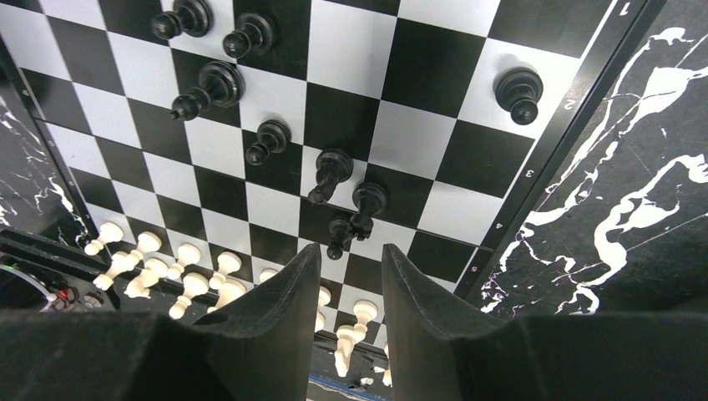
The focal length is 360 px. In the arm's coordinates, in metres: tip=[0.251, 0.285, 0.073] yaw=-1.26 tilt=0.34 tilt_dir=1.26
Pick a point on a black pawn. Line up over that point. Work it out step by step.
Black pawn: at (519, 83)
Spot straight below the gripper: (360, 229)
Error right in the picture: about 0.051 m
Error up in the picture: about 0.064 m
Picture right, in the arm's axes = (cos(yaw), sin(yaw)) = (cos(-1.26), sin(-1.26)) = (0.306, -0.952)
Picture up, in the arm's axes = (-sin(yaw), cos(yaw)) = (0.952, 0.306)
Move = error right * picture right + error up * picture up = 0.051 * (0.306, -0.952) + 0.064 * (0.952, 0.306) = (0.077, -0.029) m
New position = tip + move = (0.251, 0.285) + (0.077, -0.029) = (0.328, 0.256) m
Distance to move = sqrt(0.077^2 + (-0.029)^2) = 0.082 m
Lined up already (within 0.02 m)? 0.082 >= 0.02, so no
